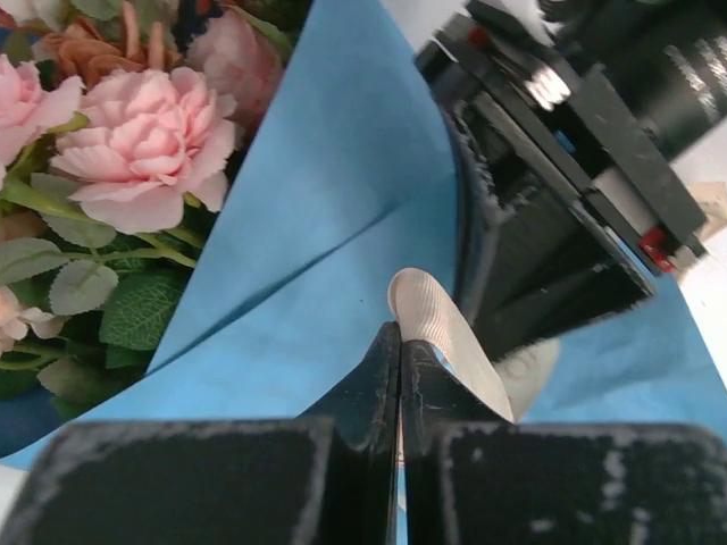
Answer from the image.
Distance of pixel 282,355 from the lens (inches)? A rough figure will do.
8 inches.

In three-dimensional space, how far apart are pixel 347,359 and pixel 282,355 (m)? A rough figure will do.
Roughly 0.03 meters.

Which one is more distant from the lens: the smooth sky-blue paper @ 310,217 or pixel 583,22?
The smooth sky-blue paper @ 310,217 is the more distant one.

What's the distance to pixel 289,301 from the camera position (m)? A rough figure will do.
That's 0.21 meters.

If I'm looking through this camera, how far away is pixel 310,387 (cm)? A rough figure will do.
Maybe 22 centimeters.

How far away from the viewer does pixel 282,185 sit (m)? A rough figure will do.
0.20 meters.

